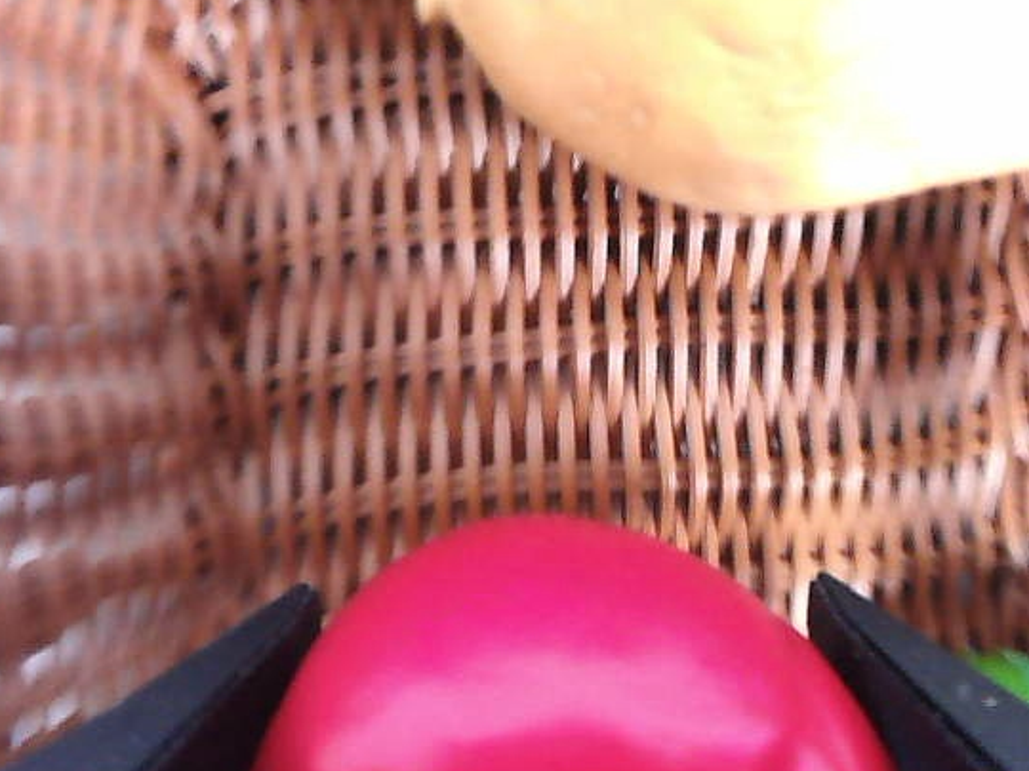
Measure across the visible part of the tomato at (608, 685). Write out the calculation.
Physical span ≈ 5.7 cm
Endpoints: (292, 685), (843, 685)
Span in the image = 843 - 292 = 551 px
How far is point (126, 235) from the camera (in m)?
0.13
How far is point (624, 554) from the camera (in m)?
0.09
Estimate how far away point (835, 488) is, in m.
0.15
